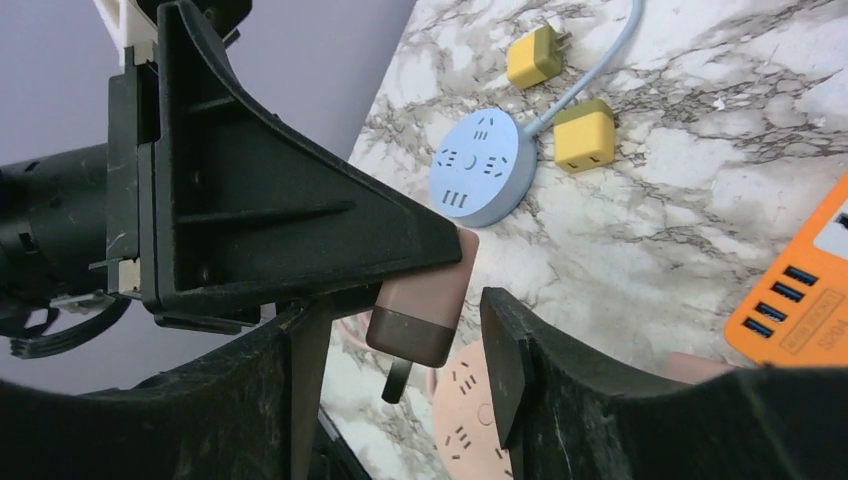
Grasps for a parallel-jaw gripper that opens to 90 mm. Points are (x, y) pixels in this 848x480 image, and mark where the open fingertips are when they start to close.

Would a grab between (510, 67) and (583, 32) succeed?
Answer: Yes

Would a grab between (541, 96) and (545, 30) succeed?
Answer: Yes

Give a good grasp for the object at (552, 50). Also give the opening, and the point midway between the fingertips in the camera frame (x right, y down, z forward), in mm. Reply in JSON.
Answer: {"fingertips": [[527, 105], [564, 16]], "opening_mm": 89, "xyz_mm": [110, -168, 400]}

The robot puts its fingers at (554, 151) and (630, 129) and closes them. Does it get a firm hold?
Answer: Yes

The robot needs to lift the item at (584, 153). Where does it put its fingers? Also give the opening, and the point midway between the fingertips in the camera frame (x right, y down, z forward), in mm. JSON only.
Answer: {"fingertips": [[542, 155], [645, 121]], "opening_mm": 85, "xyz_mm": [128, -81, 341]}

